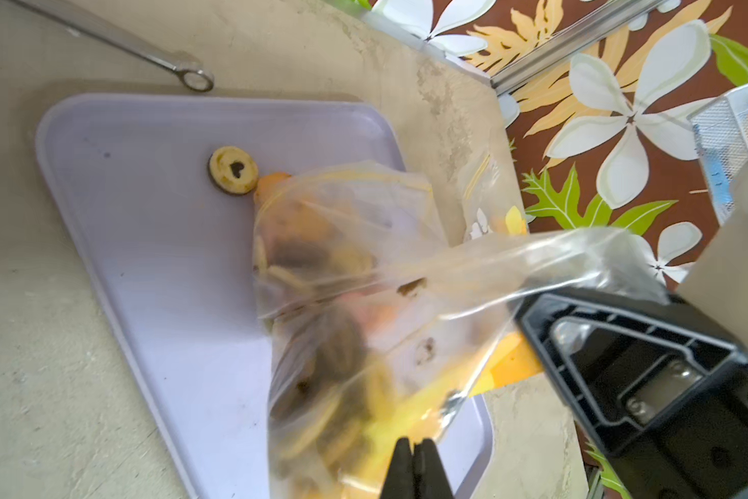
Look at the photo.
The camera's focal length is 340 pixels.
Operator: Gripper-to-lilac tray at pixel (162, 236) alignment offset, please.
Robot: left by 14.6 centimeters and up by 1.2 centimeters
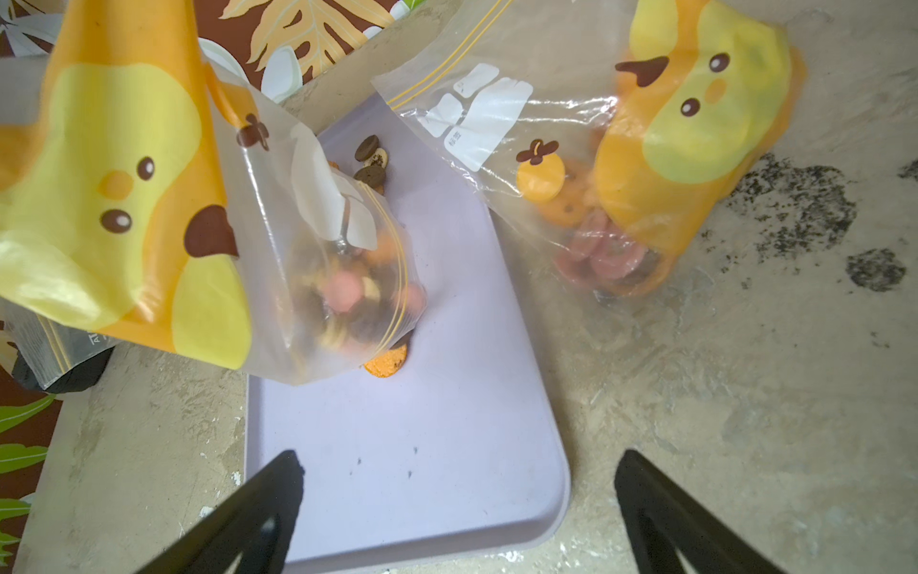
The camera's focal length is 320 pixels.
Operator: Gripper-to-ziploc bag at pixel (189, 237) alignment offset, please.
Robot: left by 9.2 centimeters and up by 5.3 centimeters
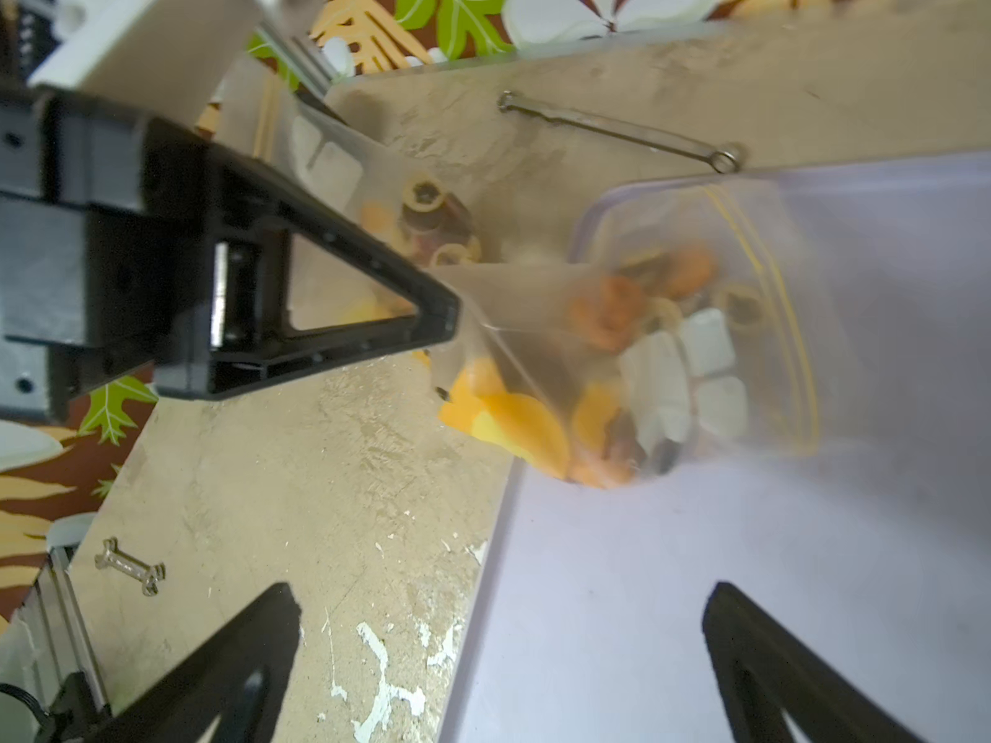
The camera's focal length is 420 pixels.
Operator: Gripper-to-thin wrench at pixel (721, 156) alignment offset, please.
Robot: right by 14.0 centimeters and up by 8.3 centimeters
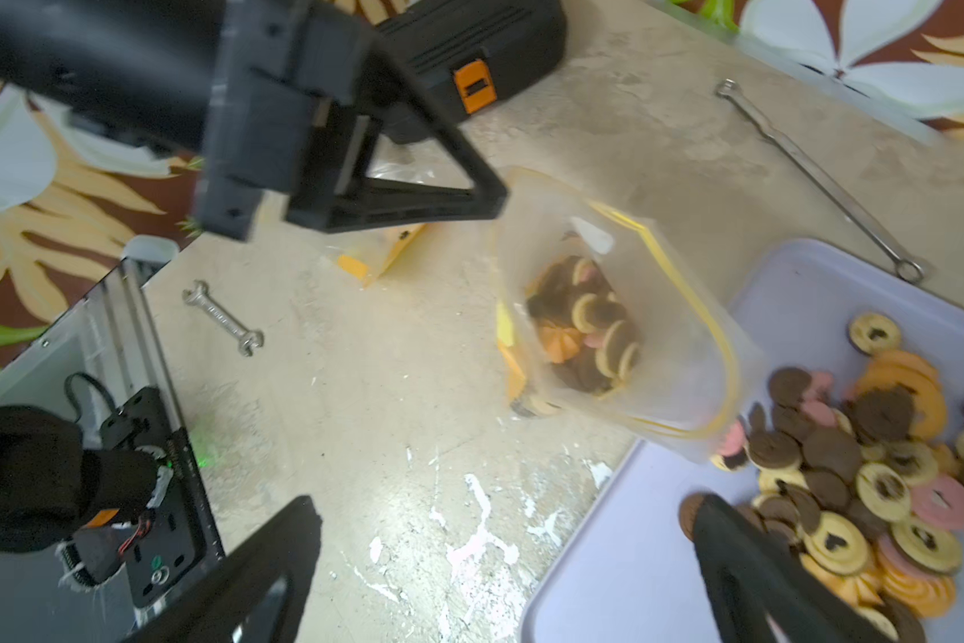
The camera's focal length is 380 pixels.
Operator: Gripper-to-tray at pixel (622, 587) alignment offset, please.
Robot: right by 8.4 centimeters and down by 20.7 centimeters
